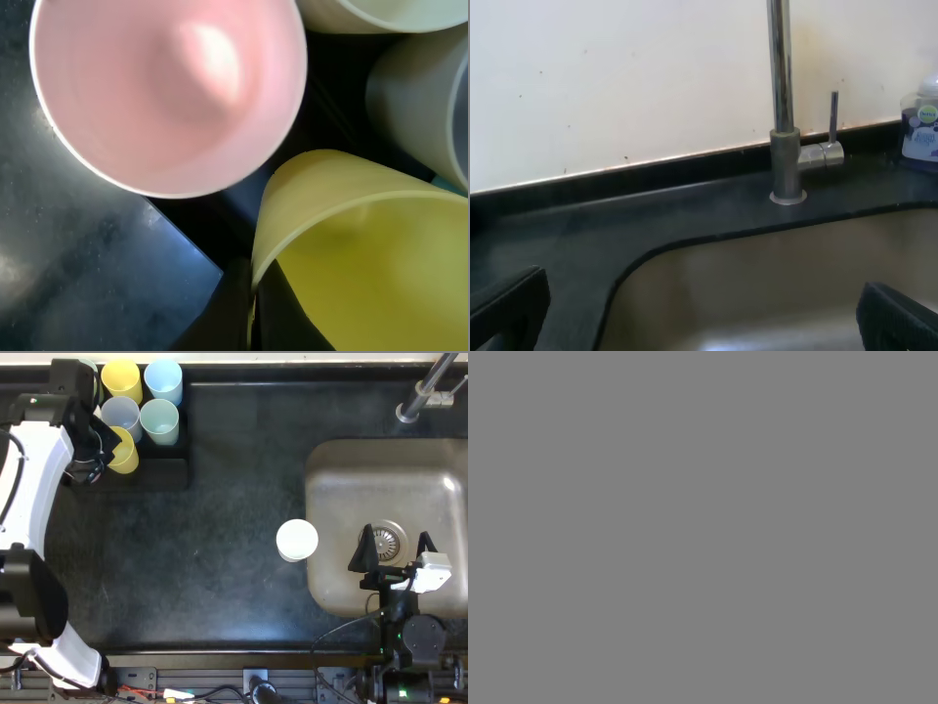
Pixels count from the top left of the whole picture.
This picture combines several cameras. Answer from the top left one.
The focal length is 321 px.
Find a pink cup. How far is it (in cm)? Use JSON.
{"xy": [169, 89], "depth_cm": 15.5}
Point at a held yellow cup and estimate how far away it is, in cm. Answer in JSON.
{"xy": [401, 267], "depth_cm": 12.8}
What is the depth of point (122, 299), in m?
0.204
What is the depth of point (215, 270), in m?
0.205
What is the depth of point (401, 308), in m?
0.119
